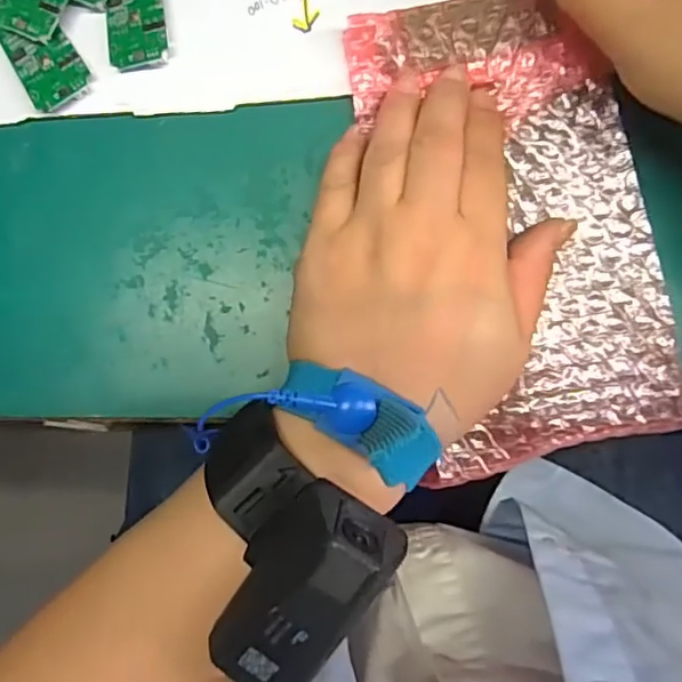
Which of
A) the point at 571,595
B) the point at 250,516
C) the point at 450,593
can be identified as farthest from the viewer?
the point at 450,593

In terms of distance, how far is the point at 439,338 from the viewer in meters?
0.23

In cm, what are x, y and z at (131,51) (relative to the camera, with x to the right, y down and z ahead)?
(-9.1, -12.6, 25.9)

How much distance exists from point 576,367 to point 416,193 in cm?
9.7

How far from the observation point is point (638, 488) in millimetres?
442

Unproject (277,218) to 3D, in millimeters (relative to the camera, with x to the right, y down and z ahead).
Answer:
(-28, -53, 269)

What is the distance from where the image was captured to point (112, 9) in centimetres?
26.1

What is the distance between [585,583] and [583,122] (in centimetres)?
18.3

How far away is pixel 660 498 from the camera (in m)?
0.44

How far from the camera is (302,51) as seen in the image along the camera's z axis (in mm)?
269

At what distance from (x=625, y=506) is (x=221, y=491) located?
30.7cm

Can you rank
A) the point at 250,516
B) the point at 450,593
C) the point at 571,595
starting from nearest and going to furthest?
the point at 250,516 < the point at 571,595 < the point at 450,593

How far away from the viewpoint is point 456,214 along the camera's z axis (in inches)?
9.21

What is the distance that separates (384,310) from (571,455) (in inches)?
11.12

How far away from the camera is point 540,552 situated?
285 mm

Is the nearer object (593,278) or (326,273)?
(326,273)

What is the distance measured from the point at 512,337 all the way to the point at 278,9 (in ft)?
0.56

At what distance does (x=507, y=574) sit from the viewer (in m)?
0.30

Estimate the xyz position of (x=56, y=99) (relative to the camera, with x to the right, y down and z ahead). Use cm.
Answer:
(-12.4, -10.5, 25.7)

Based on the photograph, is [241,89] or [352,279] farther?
[241,89]

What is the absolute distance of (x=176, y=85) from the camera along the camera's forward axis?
0.872ft

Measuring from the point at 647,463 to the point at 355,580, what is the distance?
0.33 m

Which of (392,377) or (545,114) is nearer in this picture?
(392,377)
